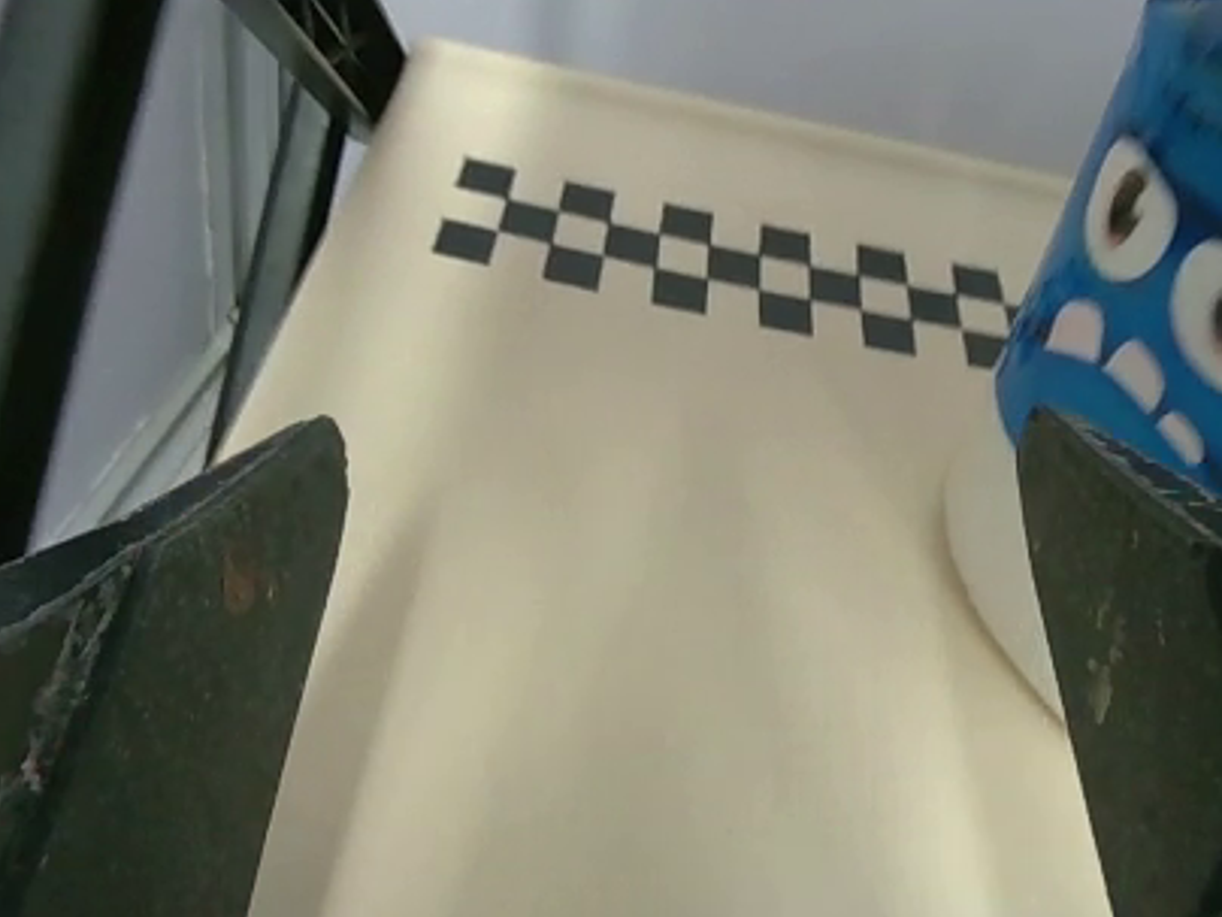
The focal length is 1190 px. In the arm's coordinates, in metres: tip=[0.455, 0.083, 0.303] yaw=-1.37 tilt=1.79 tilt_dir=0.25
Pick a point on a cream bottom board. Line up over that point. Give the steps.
Cream bottom board: pixel (666, 733)
Spot straight below the gripper: (609, 702)
Offset right in the image ≈ 0.009 m
Offset up in the image ≈ -0.004 m
Image right, in the arm's axes = (cos(yaw), sin(yaw)) = (cos(-1.37), sin(-1.37)) = (0.199, -0.980)
Image up, in the arm's axes = (-sin(yaw), cos(yaw)) = (0.980, 0.199)
Move = offset right * image right + offset up * image up = 0.009 * (0.199, -0.980) + (-0.004) * (0.980, 0.199) = (-0.002, -0.010) m
Goal = tip + move = (0.455, 0.083) + (-0.002, -0.010) = (0.453, 0.073) m
Distance to move = sqrt((-0.002)^2 + (-0.010)^2) = 0.010 m
Lined up to begin with (within 0.02 m)? 0.010 < 0.02, so yes
